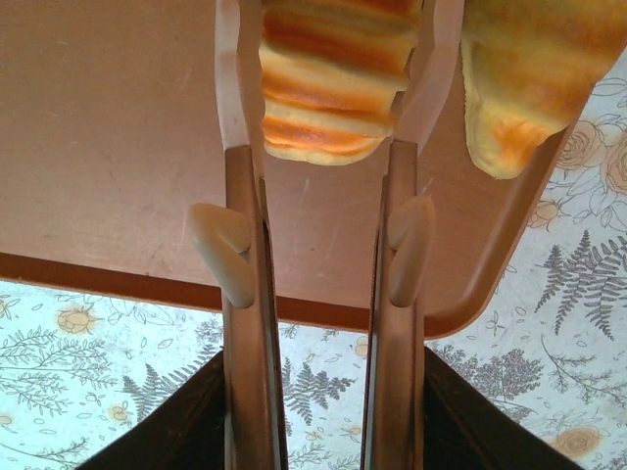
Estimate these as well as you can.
need distance point <29, 369> to the tray at <119, 147>
In cm, please.
~16.9 centimeters
Using depth, how far is the croissant at <529, 79> from the ridged roll at <329, 99>? In cm, please.
~7.9 centimeters
Tell me the distance between the camera and the ridged roll at <329, 99>. In cm, please.
~14.6 centimeters
Determine whether the croissant at <529, 79> or point <418, 91> is closer to the camera.
point <418, 91>
distance from camera to the tray at <119, 147>? In cm, please.
~18.4 centimeters
Taking point <498, 134> as the closer one, how much farther is point <187, 202>? In cm, please.
~3.1 centimeters
Which object, point <29, 369> or point <519, 126>, has more distance to the camera?
point <29, 369>
Seen from the camera, which is farther off, point <275, 150> or point <521, 255>?
point <521, 255>
